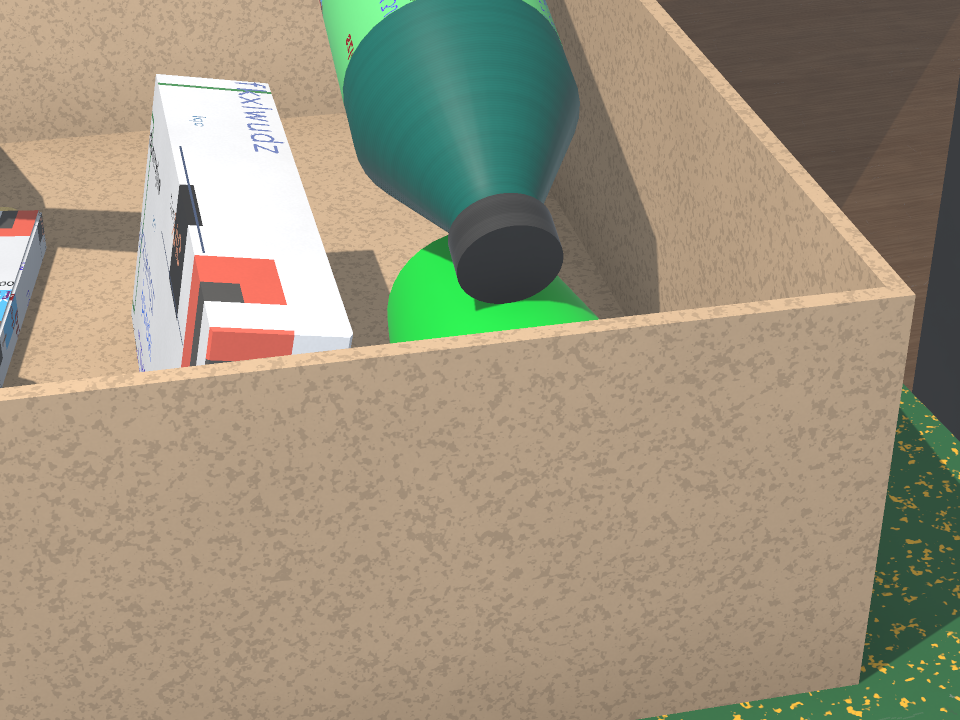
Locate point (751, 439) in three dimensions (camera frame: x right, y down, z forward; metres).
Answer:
(0.065, 0.019, 0.443)

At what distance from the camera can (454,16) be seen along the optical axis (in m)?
0.523

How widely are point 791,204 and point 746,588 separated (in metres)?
0.102

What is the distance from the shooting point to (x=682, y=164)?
0.574 metres

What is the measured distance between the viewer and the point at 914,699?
1.607 ft

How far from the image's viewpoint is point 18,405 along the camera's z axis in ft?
1.288

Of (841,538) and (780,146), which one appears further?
(780,146)

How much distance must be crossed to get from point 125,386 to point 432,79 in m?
0.160

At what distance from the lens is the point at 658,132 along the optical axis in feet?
1.949

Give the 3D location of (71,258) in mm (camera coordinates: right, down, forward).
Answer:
(-153, -38, 691)

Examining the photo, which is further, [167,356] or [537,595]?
[167,356]

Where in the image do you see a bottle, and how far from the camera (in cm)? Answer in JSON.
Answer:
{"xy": [463, 125], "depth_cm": 51.2}

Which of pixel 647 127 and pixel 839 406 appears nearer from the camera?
pixel 839 406

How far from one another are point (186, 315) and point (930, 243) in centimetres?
185.2

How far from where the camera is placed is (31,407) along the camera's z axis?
0.394 meters

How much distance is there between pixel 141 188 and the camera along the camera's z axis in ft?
2.435

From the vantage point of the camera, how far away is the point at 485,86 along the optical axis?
0.515 metres

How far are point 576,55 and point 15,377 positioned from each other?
233 millimetres
